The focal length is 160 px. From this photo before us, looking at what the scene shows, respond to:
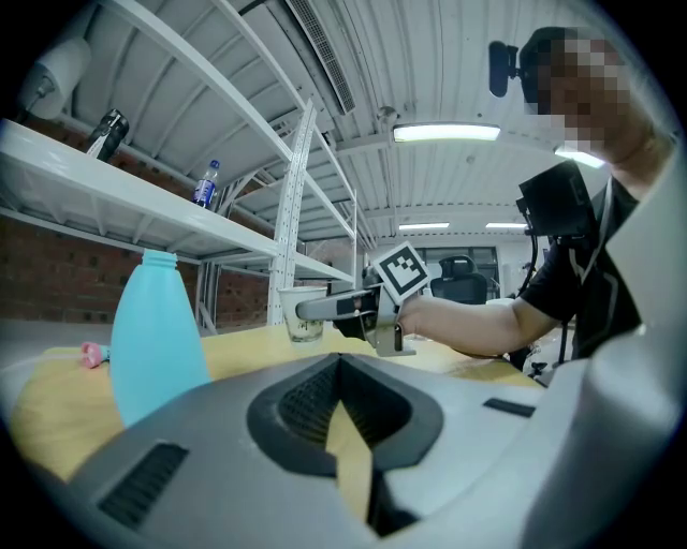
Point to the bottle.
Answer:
(156, 332)

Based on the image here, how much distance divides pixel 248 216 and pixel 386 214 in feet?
10.263

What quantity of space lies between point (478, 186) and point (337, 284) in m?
3.198

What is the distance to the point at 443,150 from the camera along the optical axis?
174.9 cm

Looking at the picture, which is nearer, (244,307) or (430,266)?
(244,307)

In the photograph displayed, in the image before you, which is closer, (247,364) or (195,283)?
(247,364)

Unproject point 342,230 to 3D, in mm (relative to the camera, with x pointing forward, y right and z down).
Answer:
(1358, 8, -384)

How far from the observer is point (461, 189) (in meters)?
2.489

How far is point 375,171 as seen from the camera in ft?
7.751

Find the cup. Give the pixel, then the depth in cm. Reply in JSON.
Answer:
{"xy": [305, 331], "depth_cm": 22.2}

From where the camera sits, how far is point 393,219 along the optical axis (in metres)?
3.833

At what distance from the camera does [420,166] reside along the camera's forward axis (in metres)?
2.143

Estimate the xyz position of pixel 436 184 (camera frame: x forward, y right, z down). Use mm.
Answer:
(2518, 1734, -1658)

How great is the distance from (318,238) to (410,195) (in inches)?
96.37

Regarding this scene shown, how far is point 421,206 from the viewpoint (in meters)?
3.253

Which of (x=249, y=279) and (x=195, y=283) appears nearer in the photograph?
(x=195, y=283)

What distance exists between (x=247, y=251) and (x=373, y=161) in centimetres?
244.9

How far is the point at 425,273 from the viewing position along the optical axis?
0.207 m

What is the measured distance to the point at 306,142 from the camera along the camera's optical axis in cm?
68.9
